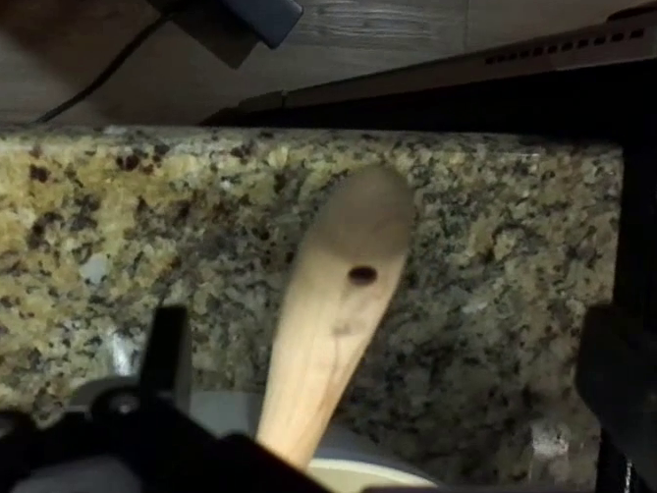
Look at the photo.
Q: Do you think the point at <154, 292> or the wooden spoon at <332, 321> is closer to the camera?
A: The wooden spoon at <332, 321>
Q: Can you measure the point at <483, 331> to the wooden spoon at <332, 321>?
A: 9.1 inches
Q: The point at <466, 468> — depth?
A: 14.9 inches
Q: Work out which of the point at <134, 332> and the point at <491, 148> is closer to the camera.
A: The point at <134, 332>
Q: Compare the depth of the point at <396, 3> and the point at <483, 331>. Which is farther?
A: The point at <396, 3>
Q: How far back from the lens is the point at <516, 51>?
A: 18.7 inches
